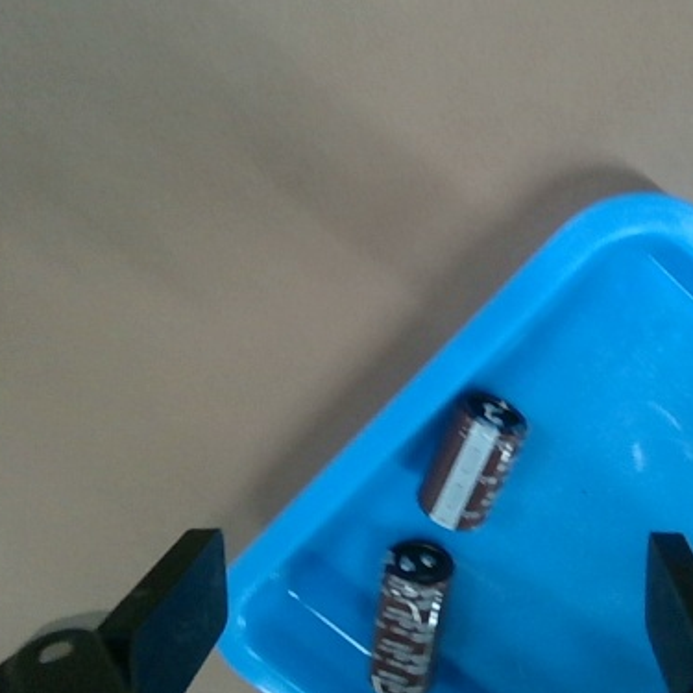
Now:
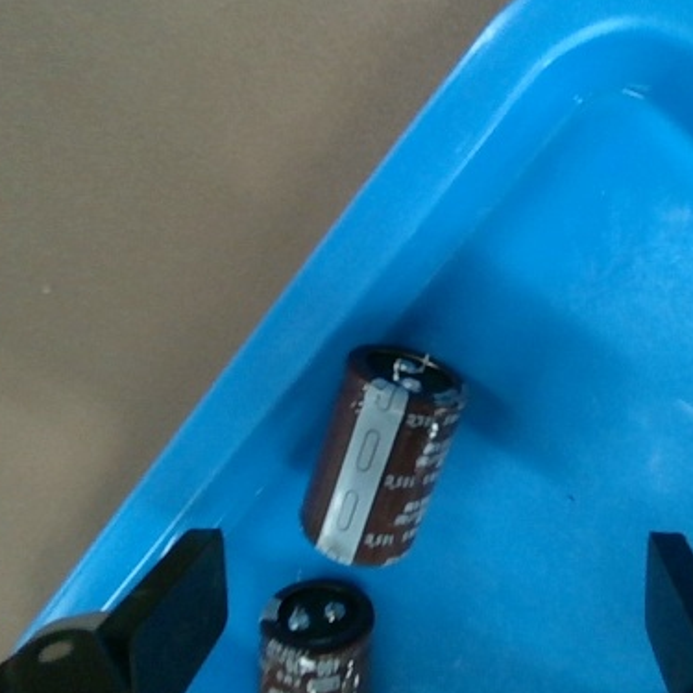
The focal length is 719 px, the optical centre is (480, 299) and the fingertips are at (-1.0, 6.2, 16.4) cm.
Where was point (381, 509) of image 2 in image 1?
[475, 495]
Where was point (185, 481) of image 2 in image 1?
[347, 476]
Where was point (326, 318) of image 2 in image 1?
[453, 383]
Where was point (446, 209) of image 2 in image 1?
[526, 325]
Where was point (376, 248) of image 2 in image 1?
[488, 346]
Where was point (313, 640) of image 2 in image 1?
[419, 576]
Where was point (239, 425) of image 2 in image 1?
[386, 444]
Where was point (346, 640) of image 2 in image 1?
[440, 578]
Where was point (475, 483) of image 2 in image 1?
[525, 481]
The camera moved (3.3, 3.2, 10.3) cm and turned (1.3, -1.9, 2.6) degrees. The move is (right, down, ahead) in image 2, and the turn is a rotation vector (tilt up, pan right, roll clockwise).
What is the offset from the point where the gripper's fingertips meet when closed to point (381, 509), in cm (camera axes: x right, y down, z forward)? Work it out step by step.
Same point in image 1: (475, 495)
Lens distortion: small
With the camera's turn undone = (475, 495) rotated by (-1.3, 1.9, -2.6) degrees = (508, 512)
Disparity in x = 508 - 381 = 127 px
Pixels from centre = 508 - 480 = 28 px
Depth = (focal length * move right - pixels from centre * move ahead) / disparity = (719 * 3.3 - 28 * 10.3) / 127 = (2372.7 - 288.4) / 127 = 2084.3 / 127 = 16.4 cm
Right of the camera = (x - centre x) * depth / focal length = (381 - 480) * 16.4 / 719 = -2.3 cm
Down from the camera = (y - centre y) * depth / focal length = (509 - 299) * 16.4 / 719 = 4.8 cm
Offset = (right, down, depth) - fingertips = (-2.3, 4.8, 16.4) - (-1.0, 6.2, 16.4) = (-1.3, -1.4, 0.0) cm
Would closing now pinch that exact spot? maybe
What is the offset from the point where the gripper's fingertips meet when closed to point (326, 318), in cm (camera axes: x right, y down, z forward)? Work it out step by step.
Same point in image 1: (453, 383)
Lens distortion: small
With the camera's turn undone = (453, 383) rotated by (-1.3, 1.9, -2.6) degrees = (481, 400)
Disparity in x = 481 - 326 = 155 px
Pixels from centre = 481 - 480 = 1 px
Depth = (focal length * move right - pixels from centre * move ahead) / disparity = (719 * 3.3 - 1 * 10.3) / 155 = (2372.7 - 10.3) / 155 = 2362.4 / 155 = 15.2 cm
Right of the camera = (x - centre x) * depth / focal length = (326 - 480) * 15.2 / 719 = -3.3 cm
Down from the camera = (y - centre y) * depth / focal length = (318 - 299) * 15.2 / 719 = 0.4 cm
Offset = (right, down, depth) - fingertips = (-3.3, 0.4, 15.2) - (-1.0, 6.2, 16.4) = (-2.3, -5.8, -1.2) cm
Would closing now pinch that exact spot? no
